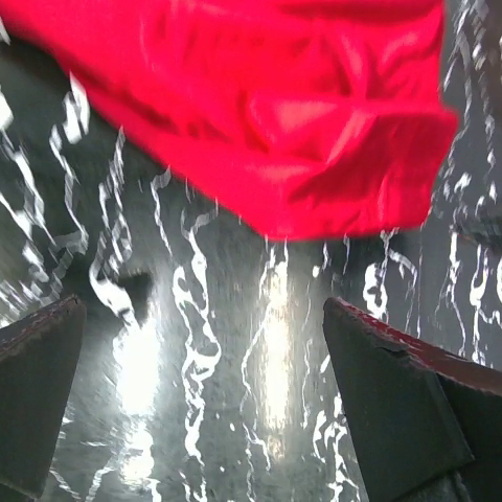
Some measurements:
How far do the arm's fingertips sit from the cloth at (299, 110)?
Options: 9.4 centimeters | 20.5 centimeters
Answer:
20.5 centimeters
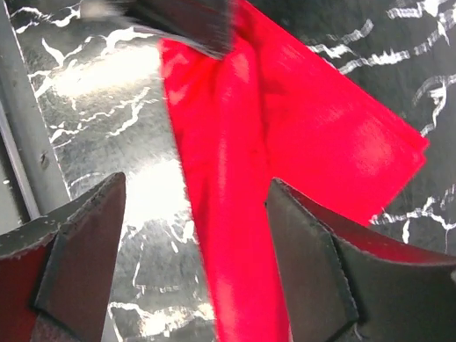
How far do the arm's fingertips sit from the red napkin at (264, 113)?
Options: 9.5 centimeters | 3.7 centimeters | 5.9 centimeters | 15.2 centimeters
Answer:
9.5 centimeters
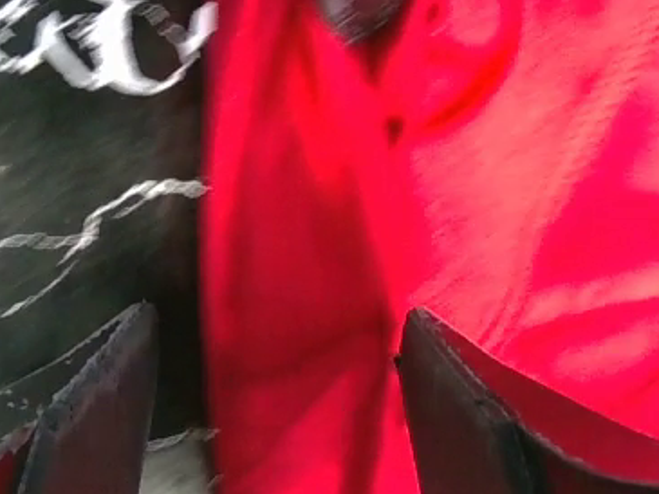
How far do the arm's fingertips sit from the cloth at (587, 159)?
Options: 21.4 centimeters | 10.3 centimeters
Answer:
10.3 centimeters
